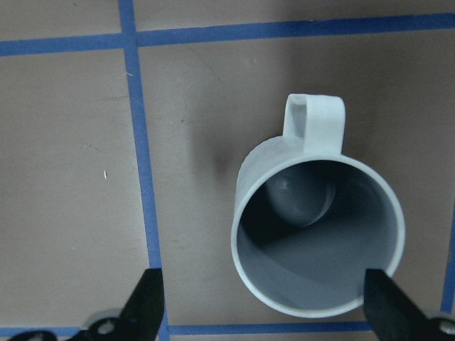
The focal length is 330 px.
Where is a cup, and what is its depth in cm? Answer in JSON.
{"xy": [318, 217], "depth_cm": 25.4}
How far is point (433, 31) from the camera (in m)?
0.221
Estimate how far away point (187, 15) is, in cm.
22.3
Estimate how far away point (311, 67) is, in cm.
22.9
